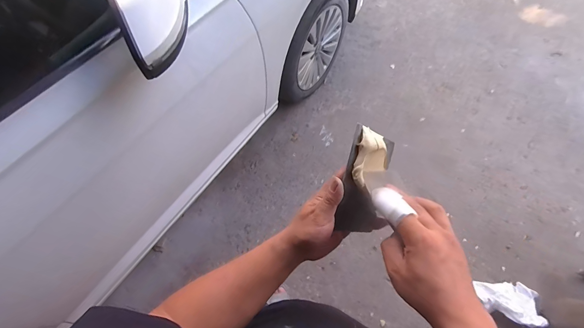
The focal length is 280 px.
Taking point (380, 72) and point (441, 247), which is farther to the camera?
point (380, 72)

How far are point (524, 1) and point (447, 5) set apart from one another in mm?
523

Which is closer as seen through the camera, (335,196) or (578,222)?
(335,196)

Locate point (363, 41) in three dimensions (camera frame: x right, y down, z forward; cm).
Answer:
(50.0, -85.1, 196.9)

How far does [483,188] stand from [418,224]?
1490 millimetres

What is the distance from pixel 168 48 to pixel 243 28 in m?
0.418

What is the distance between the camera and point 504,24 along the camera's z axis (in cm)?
190.9

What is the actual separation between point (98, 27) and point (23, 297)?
0.717m

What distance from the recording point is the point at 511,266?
1.349m

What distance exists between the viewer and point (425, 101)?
1699 mm

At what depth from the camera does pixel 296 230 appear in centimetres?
35.8

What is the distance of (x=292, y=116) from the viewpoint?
168.9 centimetres

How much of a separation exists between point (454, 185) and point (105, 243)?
1.544m

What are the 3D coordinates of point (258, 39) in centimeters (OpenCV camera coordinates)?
(-11.6, -44.0, 99.7)

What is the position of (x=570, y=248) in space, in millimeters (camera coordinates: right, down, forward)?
(1319, 402, 1340)

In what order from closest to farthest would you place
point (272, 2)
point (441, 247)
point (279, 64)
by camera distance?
point (441, 247), point (272, 2), point (279, 64)

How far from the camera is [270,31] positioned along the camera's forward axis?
103.1cm

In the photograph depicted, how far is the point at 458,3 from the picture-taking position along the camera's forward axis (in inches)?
84.05

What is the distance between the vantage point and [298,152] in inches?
62.60

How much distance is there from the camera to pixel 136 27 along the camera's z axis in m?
0.529

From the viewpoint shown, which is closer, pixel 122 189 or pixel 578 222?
pixel 122 189

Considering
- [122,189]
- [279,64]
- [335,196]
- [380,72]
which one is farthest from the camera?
[380,72]

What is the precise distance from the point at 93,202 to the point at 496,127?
194.5 cm
